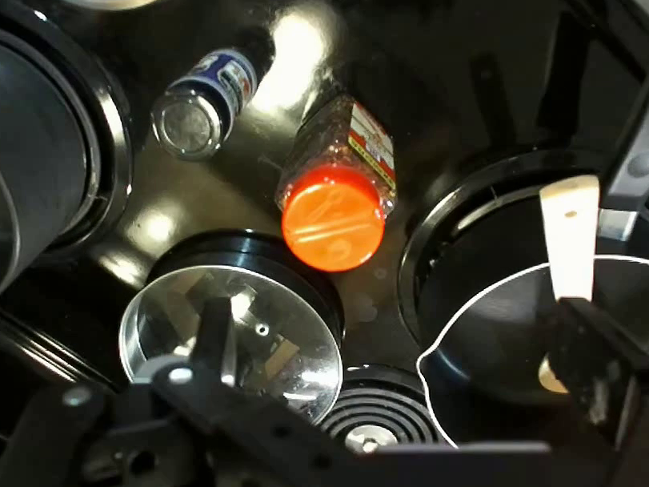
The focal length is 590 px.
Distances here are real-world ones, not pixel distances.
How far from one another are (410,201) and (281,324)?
148 millimetres

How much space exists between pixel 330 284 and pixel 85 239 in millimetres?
218

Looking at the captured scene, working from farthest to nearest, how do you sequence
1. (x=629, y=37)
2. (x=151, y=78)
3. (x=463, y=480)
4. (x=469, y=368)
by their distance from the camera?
1. (x=469, y=368)
2. (x=151, y=78)
3. (x=629, y=37)
4. (x=463, y=480)

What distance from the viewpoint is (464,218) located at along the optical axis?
464 millimetres

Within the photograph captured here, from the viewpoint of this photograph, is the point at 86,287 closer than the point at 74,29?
No

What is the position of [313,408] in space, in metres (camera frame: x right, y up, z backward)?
(-0.011, -0.154, -0.545)

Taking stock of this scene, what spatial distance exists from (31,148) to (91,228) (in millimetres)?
124

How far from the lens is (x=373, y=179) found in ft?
1.10

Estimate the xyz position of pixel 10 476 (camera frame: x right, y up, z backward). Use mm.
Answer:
(-47, -35, -83)

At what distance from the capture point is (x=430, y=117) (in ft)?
1.45

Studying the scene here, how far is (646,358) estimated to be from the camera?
131 mm

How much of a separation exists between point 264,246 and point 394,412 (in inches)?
8.25

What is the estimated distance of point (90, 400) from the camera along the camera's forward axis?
0.334 feet

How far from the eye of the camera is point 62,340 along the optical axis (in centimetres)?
58.5

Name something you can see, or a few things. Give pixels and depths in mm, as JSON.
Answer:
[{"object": "wooden spoon", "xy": [570, 232], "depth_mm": 321}]

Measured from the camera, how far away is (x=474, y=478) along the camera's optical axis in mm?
91

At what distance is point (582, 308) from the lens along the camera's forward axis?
15.4cm

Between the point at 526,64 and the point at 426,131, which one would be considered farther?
the point at 426,131
